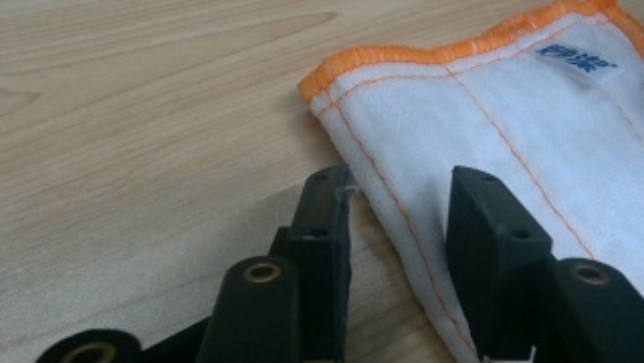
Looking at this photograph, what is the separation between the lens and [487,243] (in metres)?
0.073

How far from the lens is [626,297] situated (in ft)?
0.191

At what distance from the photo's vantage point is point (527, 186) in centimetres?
11.0

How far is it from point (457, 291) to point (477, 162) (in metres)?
0.039

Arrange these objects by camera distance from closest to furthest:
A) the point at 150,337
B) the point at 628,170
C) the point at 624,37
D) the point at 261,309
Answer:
the point at 261,309 < the point at 150,337 < the point at 628,170 < the point at 624,37

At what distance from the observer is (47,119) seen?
4.74 inches

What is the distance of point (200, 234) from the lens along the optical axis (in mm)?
109

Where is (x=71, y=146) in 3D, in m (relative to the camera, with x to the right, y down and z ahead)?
(-0.063, -0.009, 0.117)

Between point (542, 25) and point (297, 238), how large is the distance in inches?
5.50

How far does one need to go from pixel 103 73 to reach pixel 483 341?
0.397ft

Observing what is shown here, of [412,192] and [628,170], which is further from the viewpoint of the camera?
[628,170]

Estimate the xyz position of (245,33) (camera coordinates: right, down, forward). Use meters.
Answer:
(-0.024, -0.048, 0.144)

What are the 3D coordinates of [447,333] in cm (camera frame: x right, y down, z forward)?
(2.9, 3.5, 9.9)

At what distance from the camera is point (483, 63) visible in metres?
0.142

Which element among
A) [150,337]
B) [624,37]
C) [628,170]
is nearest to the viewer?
[150,337]

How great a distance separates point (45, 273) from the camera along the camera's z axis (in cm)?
10.1

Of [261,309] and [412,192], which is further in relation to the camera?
[412,192]

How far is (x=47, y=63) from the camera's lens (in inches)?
5.09

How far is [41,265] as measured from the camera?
0.102 meters

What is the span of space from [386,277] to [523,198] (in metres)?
0.040

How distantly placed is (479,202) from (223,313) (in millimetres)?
49

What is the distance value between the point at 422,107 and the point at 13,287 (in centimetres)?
10.4

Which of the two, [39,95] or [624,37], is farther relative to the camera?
[624,37]
